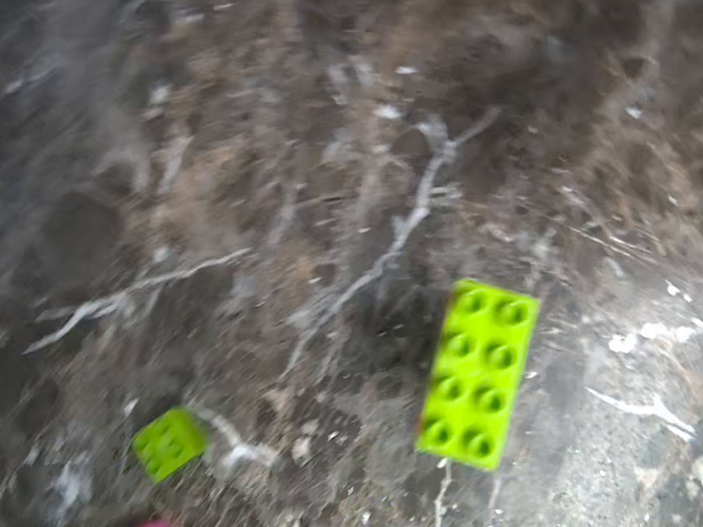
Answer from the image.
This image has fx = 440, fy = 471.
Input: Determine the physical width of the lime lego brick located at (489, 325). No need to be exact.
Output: 3 cm wide.
